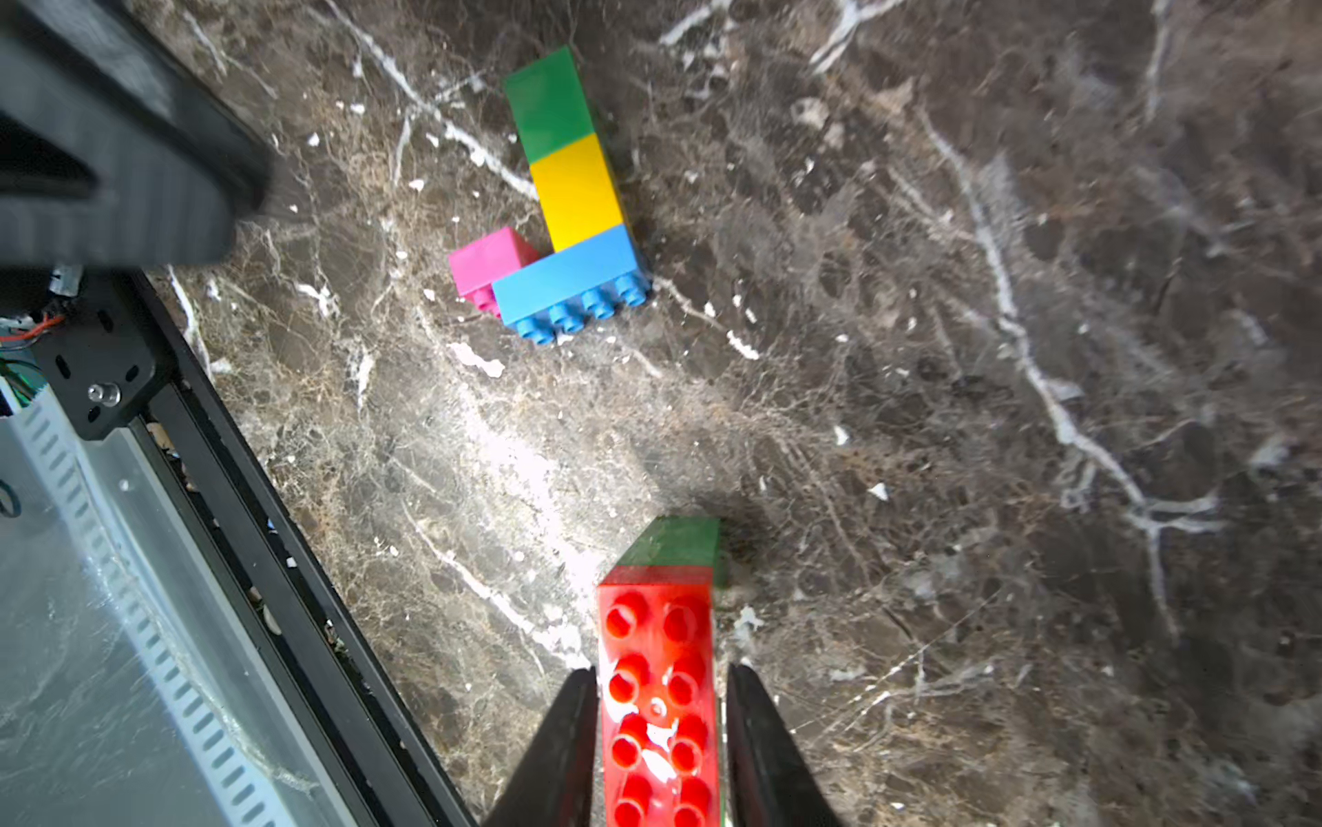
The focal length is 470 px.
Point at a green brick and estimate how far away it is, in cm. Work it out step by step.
Location: (544, 90)
Edge pixels: (534, 63), (562, 147)
Size in the image = √((562 − 534)² + (147 − 63)²) = 89 px
True size ≈ 3.7 cm
Depth = focal length × true size / size in the image = 470 × 3.7 / 89 = 19.5 cm
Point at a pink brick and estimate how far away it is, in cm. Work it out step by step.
Location: (498, 253)
Edge pixels: (464, 297), (516, 234)
Size in the image = √((516 − 464)² + (297 − 234)²) = 82 px
True size ≈ 3.5 cm
Depth = focal length × true size / size in the image = 470 × 3.5 / 82 = 20.1 cm
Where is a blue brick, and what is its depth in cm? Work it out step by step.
Location: (567, 288)
Edge pixels: (502, 319), (642, 259)
Size in the image = √((642 − 502)² + (319 − 259)²) = 152 px
True size ≈ 6.5 cm
Depth = focal length × true size / size in the image = 470 × 6.5 / 152 = 20.1 cm
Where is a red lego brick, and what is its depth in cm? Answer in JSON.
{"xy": [654, 601], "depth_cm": 12.3}
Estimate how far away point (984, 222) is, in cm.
19.9
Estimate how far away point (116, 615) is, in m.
0.272
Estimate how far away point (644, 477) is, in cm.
22.3
